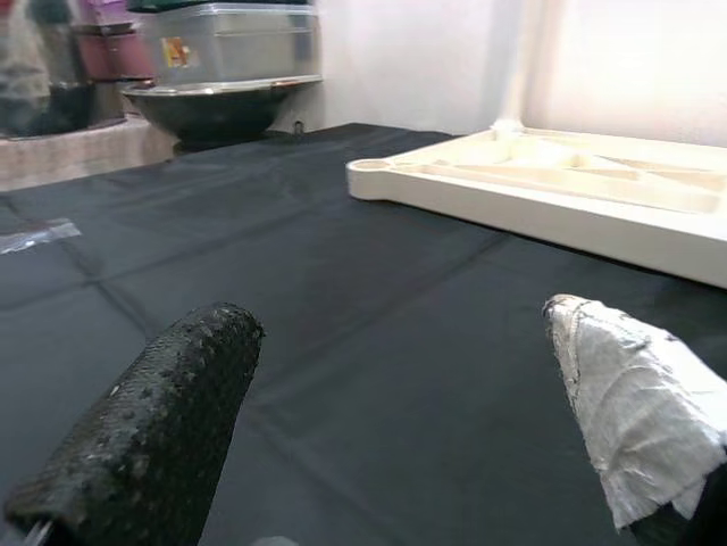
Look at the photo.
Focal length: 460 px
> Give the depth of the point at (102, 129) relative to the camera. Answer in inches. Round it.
42 inches
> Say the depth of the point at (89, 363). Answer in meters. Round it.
0.27 meters
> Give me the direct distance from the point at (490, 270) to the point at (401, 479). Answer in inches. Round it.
8 inches
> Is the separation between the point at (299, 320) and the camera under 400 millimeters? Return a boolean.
True
